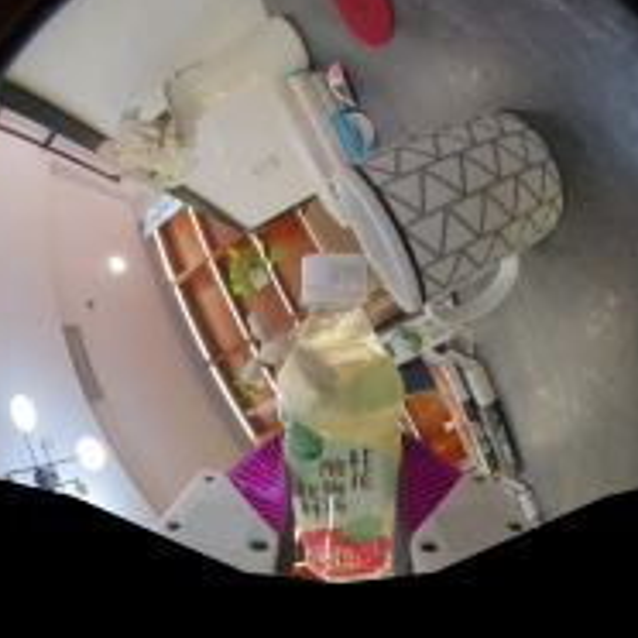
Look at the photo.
Out of the white cup near (x=471, y=193) and the spot at (x=505, y=416), which one is the farther away? Tell me briefly.
The spot at (x=505, y=416) is further.
Which is closer to where the photo was taken from, the spot at (x=265, y=159) or the spot at (x=152, y=327)? Tell me briefly.
The spot at (x=265, y=159).
Work out how far the spot at (x=461, y=180) is from the camera's viewpoint. Tell me briefly.
It's 0.10 meters away.
